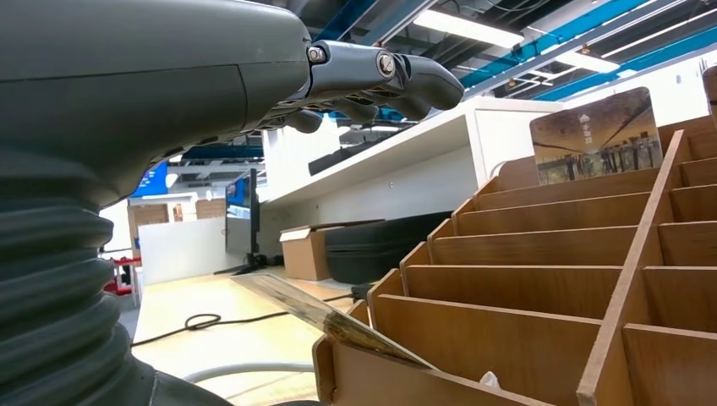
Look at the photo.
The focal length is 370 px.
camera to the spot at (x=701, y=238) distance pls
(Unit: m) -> 0.135 m
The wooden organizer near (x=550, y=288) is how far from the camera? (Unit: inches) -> 5.5 in
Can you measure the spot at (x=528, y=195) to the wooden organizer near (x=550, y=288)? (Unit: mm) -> 77 mm
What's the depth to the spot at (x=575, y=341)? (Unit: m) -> 0.133 m
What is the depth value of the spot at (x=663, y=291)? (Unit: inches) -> 5.2 in
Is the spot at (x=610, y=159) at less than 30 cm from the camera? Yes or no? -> Yes
